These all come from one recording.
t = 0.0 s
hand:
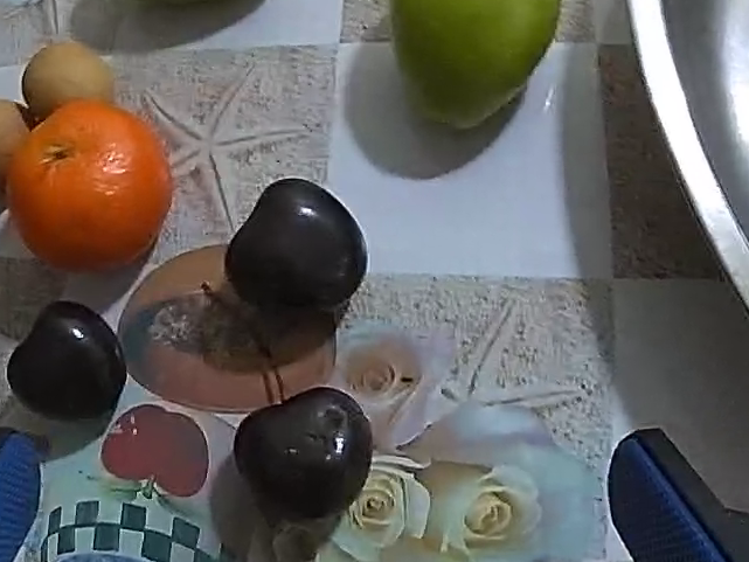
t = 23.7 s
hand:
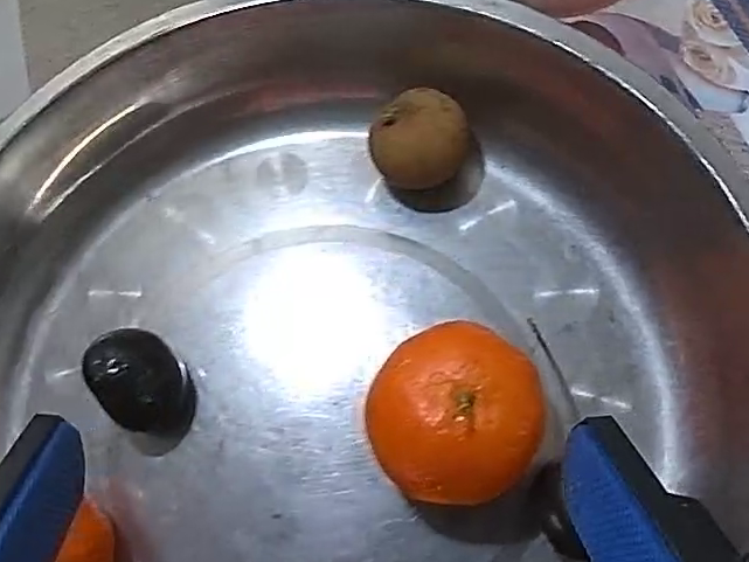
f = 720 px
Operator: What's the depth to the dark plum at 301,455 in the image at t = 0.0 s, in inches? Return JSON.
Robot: {"value_in": 5.2}
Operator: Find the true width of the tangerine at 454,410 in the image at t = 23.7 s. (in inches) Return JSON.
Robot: {"value_in": 1.6}
